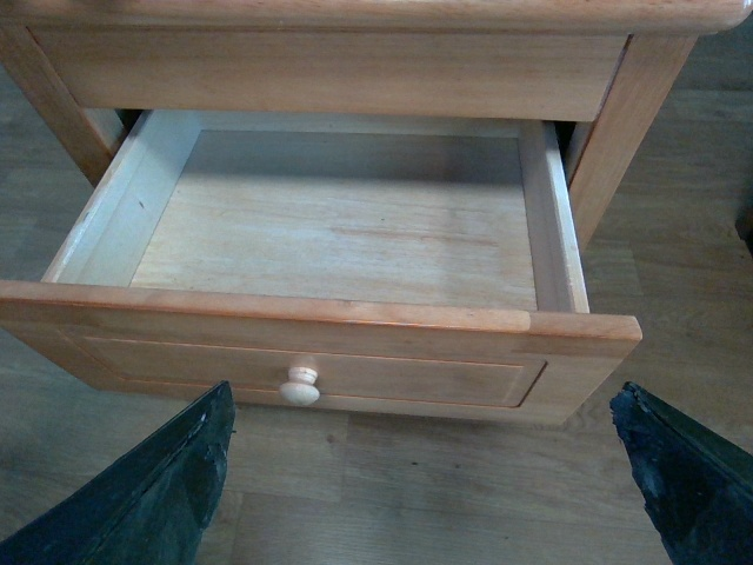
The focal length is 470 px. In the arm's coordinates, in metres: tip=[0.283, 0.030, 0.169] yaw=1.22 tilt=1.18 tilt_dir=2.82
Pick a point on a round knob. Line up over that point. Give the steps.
Round knob: pixel (302, 383)
Where the gripper would land: below the image
Gap right in the image ≈ -0.064 m
Gap up in the image ≈ 0.086 m
Image right, in the arm's axes = (cos(yaw), sin(yaw)) = (cos(1.22), sin(1.22)) = (0.344, 0.939)
Image up, in the arm's axes = (-sin(yaw), cos(yaw)) = (-0.939, 0.344)
Move = gap right · image right + gap up · image up = -0.064 · (0.344, 0.939) + 0.086 · (-0.939, 0.344) = (-0.103, -0.031) m
Goal = tip + move = (0.283, 0.030) + (-0.103, -0.031) = (0.180, -0.001) m
Length of the move = √((-0.103)² + (-0.031)²) = 0.108 m
Lined up already (within 0.02 m)? 0.108 ≥ 0.02, so no
